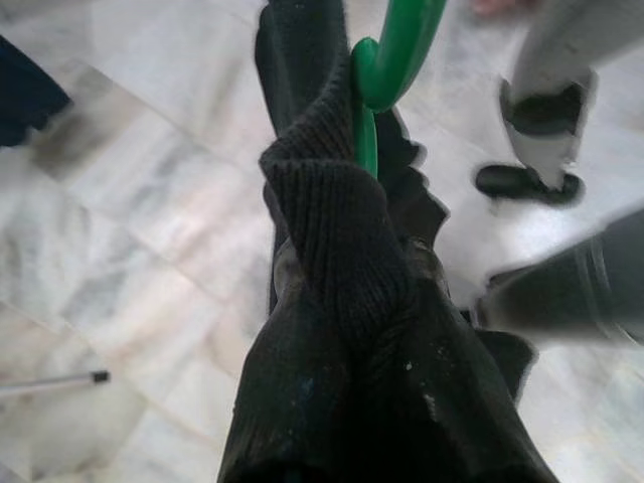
Query: Is the point at (544, 73) more than 80 cm from where the picture was taken?
Result: No.
Query: how far behind the green hook near (390, 55), depth-wise, is the point at (218, 356) in centimeters?
Result: 76.6 cm.
Query: Which has the larger depth value, the point at (103, 175) or the point at (510, 131)?
Result: The point at (103, 175).
Query: What's the z-distance of the point at (335, 257) from the camera in centimeters?
Result: 6.0 cm.
Query: the depth at the point at (238, 94) in centimeters?
Result: 93.9 cm.
